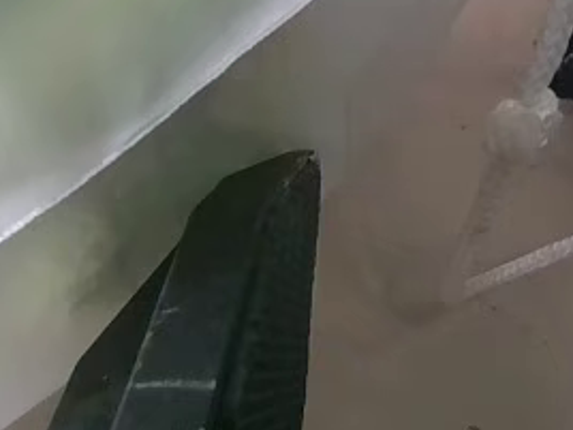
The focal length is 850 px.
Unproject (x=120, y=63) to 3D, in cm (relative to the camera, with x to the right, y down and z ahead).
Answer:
(-1.4, -1.3, 7.4)

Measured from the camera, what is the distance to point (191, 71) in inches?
3.05

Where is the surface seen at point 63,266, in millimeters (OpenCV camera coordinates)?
(-20, 5, 83)

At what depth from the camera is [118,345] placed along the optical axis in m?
0.069

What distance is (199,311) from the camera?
0.226 feet

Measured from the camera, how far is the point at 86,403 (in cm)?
6.7

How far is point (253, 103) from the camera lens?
0.086 meters

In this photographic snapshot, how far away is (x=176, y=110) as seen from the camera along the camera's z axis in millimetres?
77

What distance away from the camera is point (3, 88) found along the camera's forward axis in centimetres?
7.2

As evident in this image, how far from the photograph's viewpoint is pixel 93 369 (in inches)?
2.69

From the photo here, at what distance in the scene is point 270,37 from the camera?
81 mm
